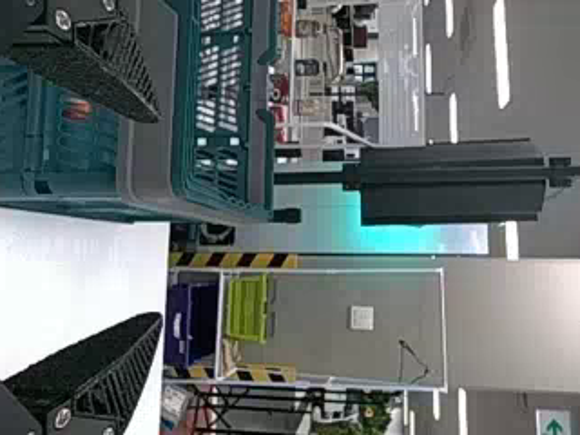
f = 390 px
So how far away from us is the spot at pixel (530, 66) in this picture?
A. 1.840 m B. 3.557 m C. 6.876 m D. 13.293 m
B. 3.557 m

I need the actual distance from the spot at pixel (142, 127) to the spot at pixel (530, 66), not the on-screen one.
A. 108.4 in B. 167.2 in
B. 167.2 in

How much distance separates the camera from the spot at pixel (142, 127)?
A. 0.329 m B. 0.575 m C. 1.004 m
A. 0.329 m

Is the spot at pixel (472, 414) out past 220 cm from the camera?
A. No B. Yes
B. Yes

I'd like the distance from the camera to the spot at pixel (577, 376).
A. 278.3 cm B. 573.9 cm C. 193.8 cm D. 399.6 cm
C. 193.8 cm

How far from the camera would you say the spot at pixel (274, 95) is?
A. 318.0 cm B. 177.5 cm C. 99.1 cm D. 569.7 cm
B. 177.5 cm

